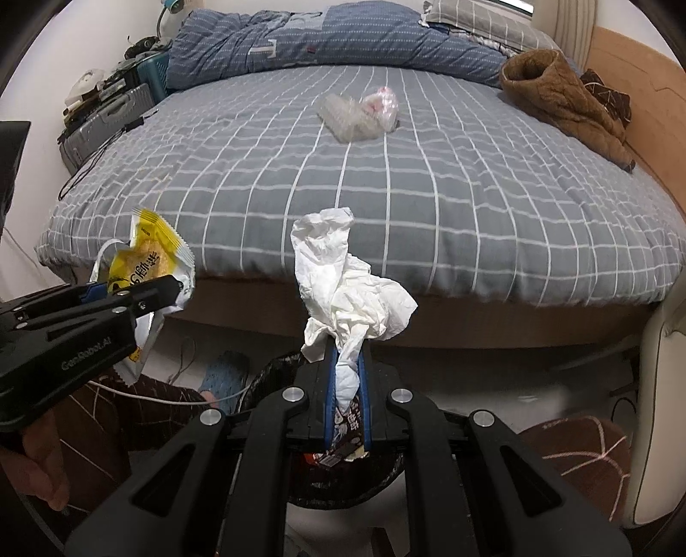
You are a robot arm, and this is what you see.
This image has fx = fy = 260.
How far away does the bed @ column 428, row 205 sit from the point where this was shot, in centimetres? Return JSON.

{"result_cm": 24.7}

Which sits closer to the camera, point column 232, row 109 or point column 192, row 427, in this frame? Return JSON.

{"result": "point column 192, row 427"}

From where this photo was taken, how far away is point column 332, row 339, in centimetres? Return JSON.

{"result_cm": 11.1}

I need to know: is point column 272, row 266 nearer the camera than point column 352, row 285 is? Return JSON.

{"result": false}

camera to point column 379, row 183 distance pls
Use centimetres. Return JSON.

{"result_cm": 25.9}

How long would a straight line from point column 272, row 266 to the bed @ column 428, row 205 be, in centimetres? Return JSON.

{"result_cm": 16.7}

